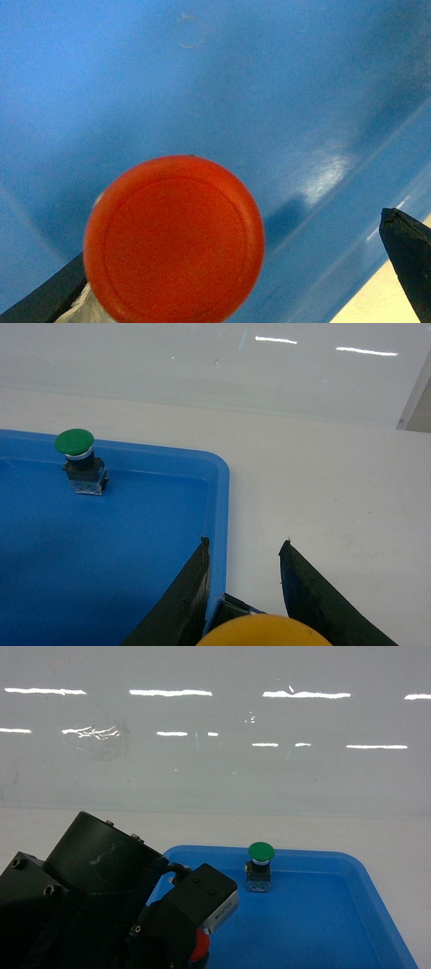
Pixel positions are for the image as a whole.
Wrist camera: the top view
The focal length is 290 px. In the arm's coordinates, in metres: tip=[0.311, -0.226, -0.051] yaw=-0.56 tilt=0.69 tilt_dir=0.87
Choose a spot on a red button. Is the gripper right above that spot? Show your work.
Red button: at (173, 237)
Where the gripper would land: (250, 217)
Offset right in the image: about -0.026 m
Offset up in the image: about 0.002 m
Image right, in the arm's axes = (cos(yaw), sin(yaw)) = (cos(-0.56), sin(-0.56)) = (0.847, -0.531)
Image up, in the arm's axes = (-sin(yaw), cos(yaw)) = (0.531, 0.847)
Move = offset right * image right + offset up * image up = -0.026 * (0.847, -0.531) + 0.002 * (0.531, 0.847) = (-0.021, 0.015) m
Target = tip + move = (0.311, -0.226) + (-0.021, 0.015) = (0.290, -0.211) m
Distance to move = sqrt((-0.021)^2 + 0.015^2) = 0.026 m
Lined up (within 0.02 m)? 0.026 >= 0.02, so no
